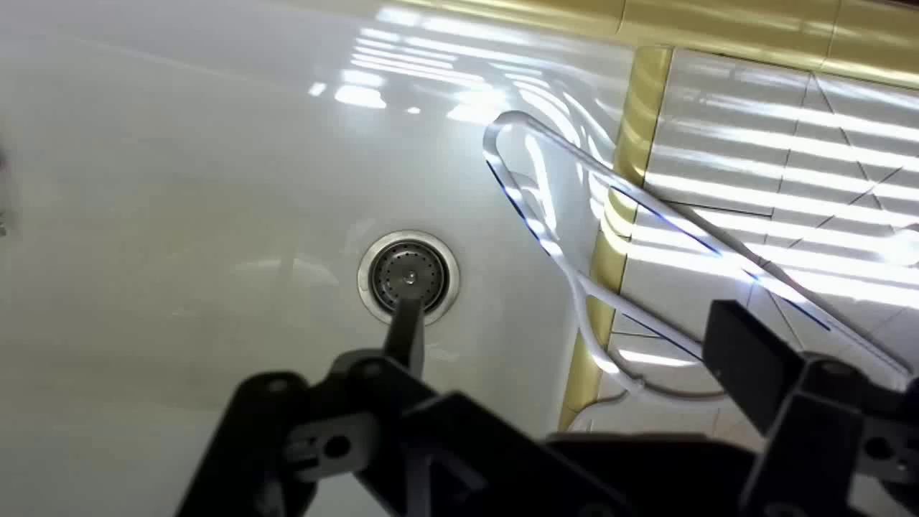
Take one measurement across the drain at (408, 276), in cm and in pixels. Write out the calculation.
True size ~ 10.9 cm
Edge pixels: (358, 274), (458, 279)
Apparent size = sqrt((458 - 358)**2 + (279 - 274)**2) = 100 px
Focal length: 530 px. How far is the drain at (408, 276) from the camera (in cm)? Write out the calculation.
Distance from the camera = focal length * true size / apparent size = 530 * 10.9 / 100 = 57.8 cm
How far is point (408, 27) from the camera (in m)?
0.377
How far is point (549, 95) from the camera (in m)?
0.438
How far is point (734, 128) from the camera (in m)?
0.388
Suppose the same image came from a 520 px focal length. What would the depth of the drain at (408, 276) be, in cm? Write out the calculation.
Distance from the camera = focal length * true size / apparent size = 520 * 10.9 / 100 = 56.7 cm
